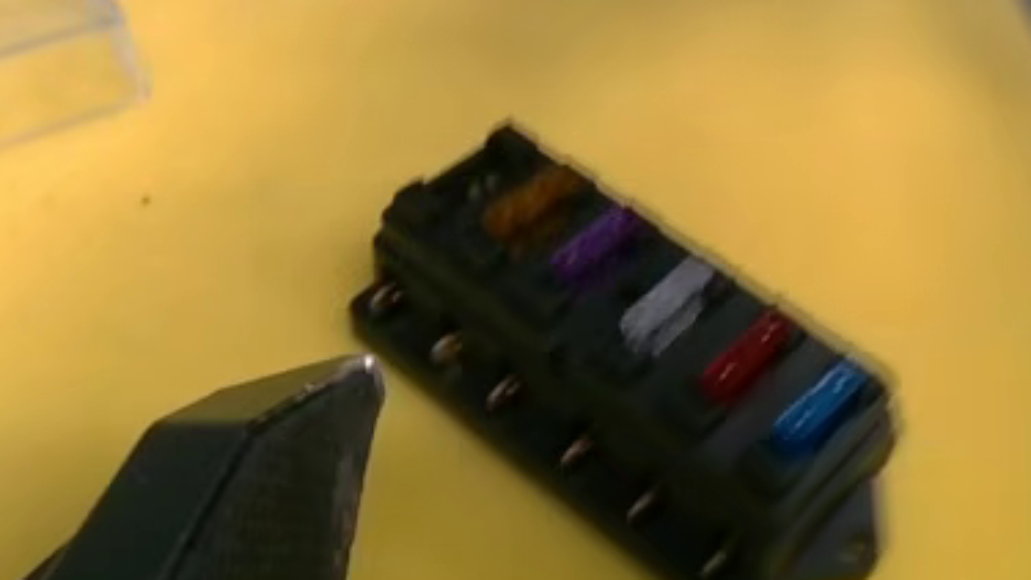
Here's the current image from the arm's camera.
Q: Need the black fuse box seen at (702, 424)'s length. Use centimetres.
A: 10.2 cm
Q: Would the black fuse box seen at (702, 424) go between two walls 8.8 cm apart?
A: yes
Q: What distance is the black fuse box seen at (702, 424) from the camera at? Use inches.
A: 6.4 in
